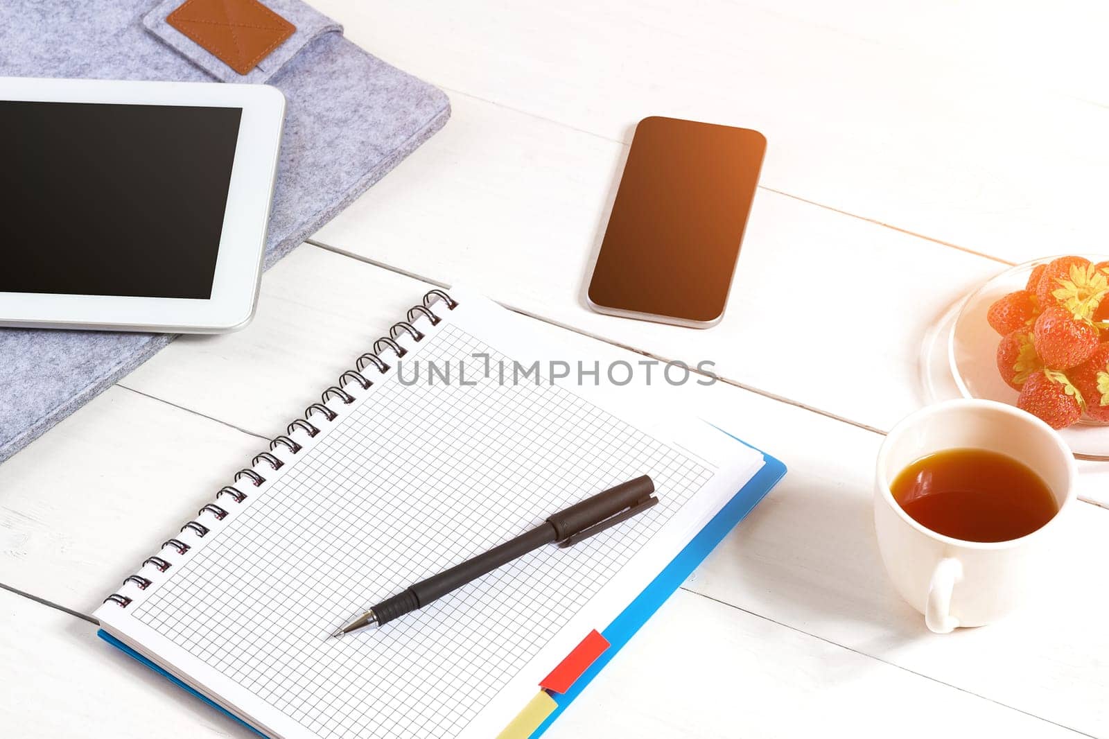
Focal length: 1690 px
Operator: Find the distance between the white ceramic cup and the camera. Use cm.
Robot: about 61.0cm
Operator: What is the depth value of the smartphone (cm)?
Robot: about 79.4cm
Operator: Estimate the distance that separates the strawberry at <1064, 338> and the smartphone at <676, 222>. Use cm.
Robot: about 19.8cm
Operator: Distance of the black pen from camera < 40cm? True or false?
Robot: false
Operator: What's the as-the-crow-flies distance from the pen clip at <609, 522> to the black pen at <520, 546> (cm)?
Robot: about 3.9cm
Operator: Need depth of the spot at pixel <538, 66> from the camera. Use cm.
Robot: about 87.7cm
Operator: the spot at pixel <529, 3> or the spot at pixel <792, 367> nearer to camera
Robot: the spot at pixel <792, 367>
